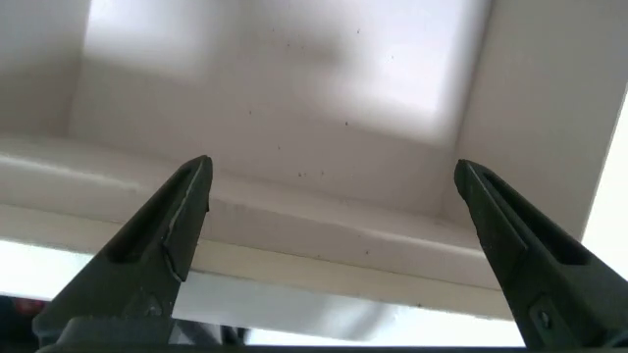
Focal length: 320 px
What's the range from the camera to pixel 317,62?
11 inches, roughly.
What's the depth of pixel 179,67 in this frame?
10 inches, roughly.
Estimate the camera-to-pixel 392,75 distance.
Roughly 11 inches.
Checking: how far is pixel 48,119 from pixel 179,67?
My estimate is 4 inches.
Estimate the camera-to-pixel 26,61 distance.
Around 8 inches.
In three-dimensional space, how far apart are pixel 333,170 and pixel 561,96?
I get 7 inches.
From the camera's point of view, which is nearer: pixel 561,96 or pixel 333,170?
pixel 561,96
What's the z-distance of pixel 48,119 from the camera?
9 inches.
